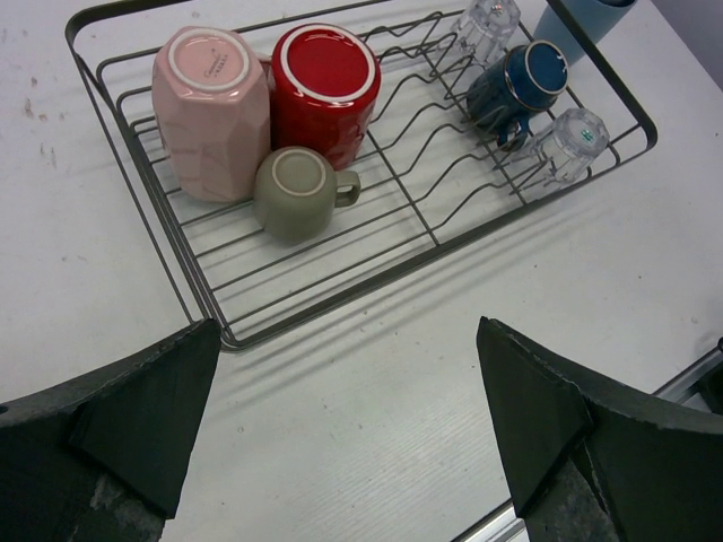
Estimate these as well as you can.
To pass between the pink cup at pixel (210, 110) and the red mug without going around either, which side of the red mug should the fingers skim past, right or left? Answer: left
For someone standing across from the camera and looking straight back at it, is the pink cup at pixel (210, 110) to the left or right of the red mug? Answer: right
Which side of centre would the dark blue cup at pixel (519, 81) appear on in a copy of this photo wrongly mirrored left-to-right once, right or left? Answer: left
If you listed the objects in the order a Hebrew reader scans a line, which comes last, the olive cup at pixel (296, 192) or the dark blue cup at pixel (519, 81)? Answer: the olive cup
